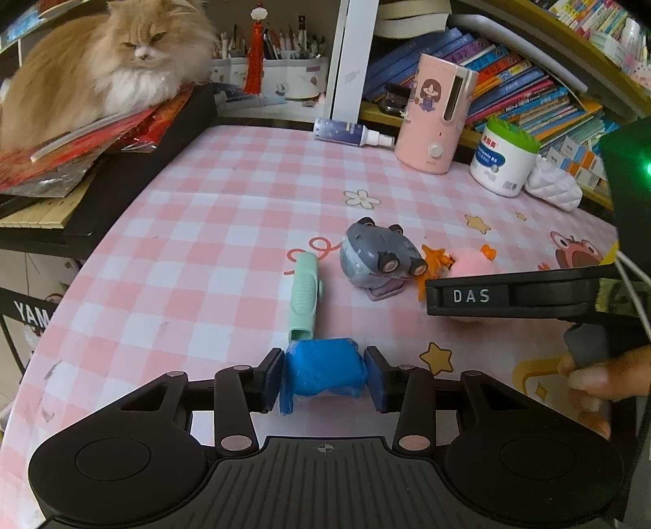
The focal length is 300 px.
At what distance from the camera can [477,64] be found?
1.275 ft

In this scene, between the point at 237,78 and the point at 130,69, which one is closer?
the point at 130,69

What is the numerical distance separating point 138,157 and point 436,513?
38.0 cm

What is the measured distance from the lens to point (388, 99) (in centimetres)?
43.0

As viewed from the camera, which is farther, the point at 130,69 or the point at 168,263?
the point at 130,69

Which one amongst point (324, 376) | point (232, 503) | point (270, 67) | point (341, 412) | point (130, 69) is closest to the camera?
point (232, 503)

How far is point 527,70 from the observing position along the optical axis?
372 mm

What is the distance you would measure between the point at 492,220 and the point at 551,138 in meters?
0.36

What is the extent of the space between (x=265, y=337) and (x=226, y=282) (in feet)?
0.18

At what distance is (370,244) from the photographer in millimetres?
194

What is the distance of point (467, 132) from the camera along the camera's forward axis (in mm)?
459

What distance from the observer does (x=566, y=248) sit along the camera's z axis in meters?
0.34

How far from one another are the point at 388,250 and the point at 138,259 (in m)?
0.20

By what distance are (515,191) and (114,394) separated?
52.7 centimetres

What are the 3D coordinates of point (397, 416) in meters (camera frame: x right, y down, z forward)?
(0.043, 0.082, 0.167)

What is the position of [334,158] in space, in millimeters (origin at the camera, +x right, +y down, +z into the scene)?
(10, -162, 380)

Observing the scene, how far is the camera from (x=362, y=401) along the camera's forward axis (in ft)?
0.56

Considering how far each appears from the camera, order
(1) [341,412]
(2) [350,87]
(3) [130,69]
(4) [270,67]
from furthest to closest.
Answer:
(4) [270,67]
(2) [350,87]
(3) [130,69]
(1) [341,412]

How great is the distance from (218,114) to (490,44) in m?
0.51

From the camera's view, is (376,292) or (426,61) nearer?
(376,292)

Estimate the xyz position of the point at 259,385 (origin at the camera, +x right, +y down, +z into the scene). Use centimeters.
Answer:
(-2.3, 3.6, 10.0)

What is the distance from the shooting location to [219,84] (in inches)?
19.15

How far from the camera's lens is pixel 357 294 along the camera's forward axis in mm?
228
